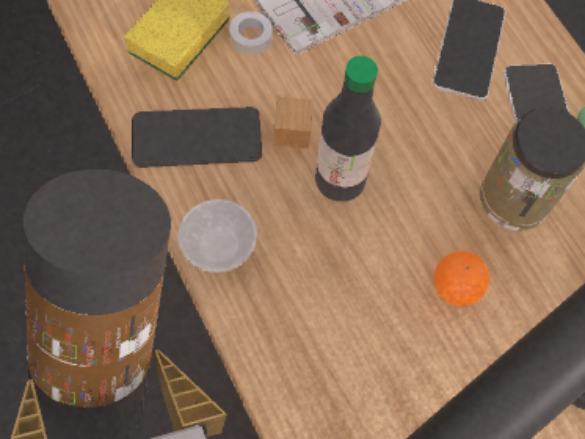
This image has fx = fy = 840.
### How far back from the lens is the cube at [292, 123]? [centimeters]
Approx. 96.0 cm.

### Is pixel [486, 97] farther from the camera than pixel [337, 146]? Return a boolean.
True

### The bowl at [217, 235] vs pixel [110, 235]: is the first one nearer the camera? Return a boolean.
False

### How far away from the viewer does pixel [450, 292] sit? [centimeters]
Approx. 88.5 cm.

### Please give distance of pixel [254, 399] from the cube at [292, 123]. [centimeters]
Approx. 31.0 cm.

### Pixel [254, 399] or pixel [482, 124], which one's closer?
Pixel [254, 399].

